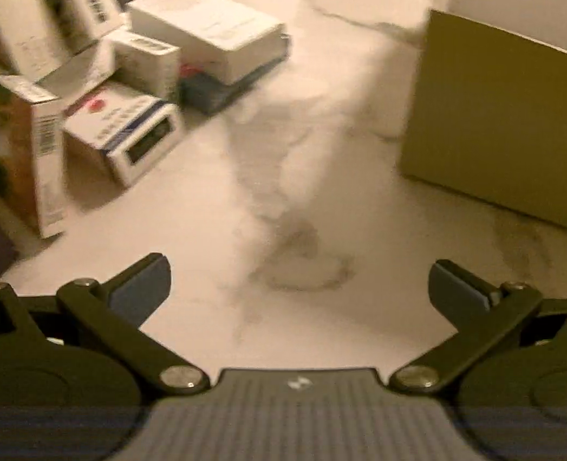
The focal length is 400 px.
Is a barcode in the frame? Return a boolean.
true

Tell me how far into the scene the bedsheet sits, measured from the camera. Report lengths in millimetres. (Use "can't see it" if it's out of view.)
can't see it

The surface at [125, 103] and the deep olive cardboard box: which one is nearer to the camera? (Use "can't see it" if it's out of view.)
Looking at the surface at [125, 103] and the deep olive cardboard box, the camera sits closer to the deep olive cardboard box.

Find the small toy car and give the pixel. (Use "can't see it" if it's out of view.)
can't see it

